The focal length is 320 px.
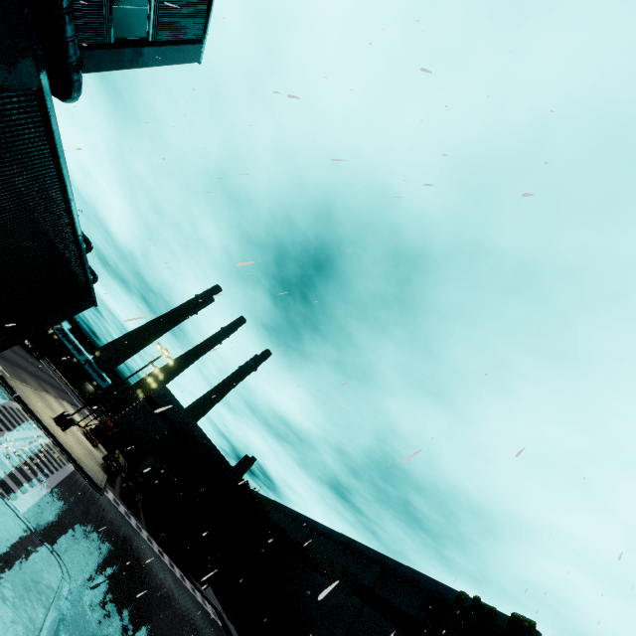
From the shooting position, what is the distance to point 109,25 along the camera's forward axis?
11484 mm

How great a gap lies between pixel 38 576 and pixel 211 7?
20207mm

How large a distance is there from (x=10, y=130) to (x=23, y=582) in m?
9.64

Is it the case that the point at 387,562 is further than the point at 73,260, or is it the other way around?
the point at 387,562

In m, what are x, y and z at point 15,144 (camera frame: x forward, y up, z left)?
(4.24, 2.31, 4.03)

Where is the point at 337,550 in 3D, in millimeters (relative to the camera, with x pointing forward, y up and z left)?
(28875, -21070, -1760)

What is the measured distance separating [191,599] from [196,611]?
172 centimetres

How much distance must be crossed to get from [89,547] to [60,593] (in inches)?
260

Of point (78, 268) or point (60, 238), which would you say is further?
point (78, 268)

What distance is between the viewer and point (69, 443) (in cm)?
2466

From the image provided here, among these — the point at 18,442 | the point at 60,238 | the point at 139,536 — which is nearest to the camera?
the point at 60,238

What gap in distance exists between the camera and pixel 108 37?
38.7 feet

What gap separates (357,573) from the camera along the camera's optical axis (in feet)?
83.3

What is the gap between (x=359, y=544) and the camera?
27.6 meters

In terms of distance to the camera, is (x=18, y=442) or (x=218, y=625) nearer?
(x=18, y=442)

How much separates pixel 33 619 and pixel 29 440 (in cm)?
1435

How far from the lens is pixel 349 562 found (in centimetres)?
2680

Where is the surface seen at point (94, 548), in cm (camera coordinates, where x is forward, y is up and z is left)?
(1403, -1015, 984)

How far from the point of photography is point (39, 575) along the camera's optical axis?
8.16 meters

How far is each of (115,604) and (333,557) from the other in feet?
71.6

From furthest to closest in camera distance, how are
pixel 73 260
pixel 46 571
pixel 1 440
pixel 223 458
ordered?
pixel 223 458
pixel 1 440
pixel 46 571
pixel 73 260

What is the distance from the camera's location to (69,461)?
21.8m

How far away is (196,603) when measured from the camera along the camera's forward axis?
23.7 meters
